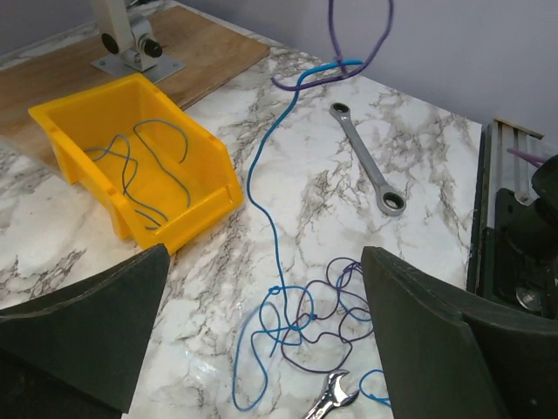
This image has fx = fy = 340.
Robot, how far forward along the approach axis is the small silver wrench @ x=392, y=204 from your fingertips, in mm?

Counting only the direction the gripper points, the small silver wrench @ x=392, y=204 is ahead of the jaw tips by 218mm.

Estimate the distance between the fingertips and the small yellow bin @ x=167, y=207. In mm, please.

Straight-line range from the fingertips to the small yellow bin: 259mm.

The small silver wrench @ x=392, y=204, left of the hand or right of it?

In this image, the small silver wrench @ x=392, y=204 sits on the gripper's right.

